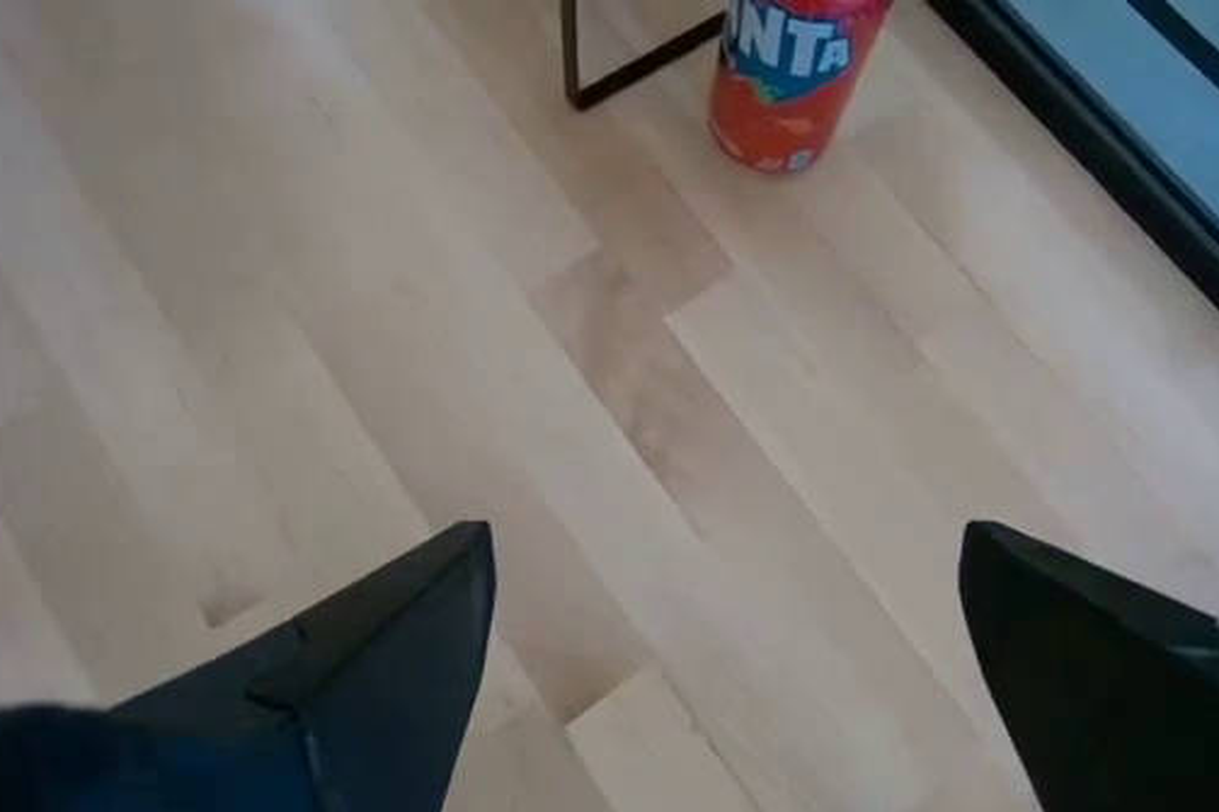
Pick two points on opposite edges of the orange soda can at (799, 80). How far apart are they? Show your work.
Real size ≈ 6.0 cm
Edges: (718, 66), (852, 90)
Size in the image = sqrt((852 - 718)^2 + (90 - 66)^2) = 136 px
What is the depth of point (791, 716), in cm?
32.8
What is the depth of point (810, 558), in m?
0.348
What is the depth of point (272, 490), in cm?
33.8
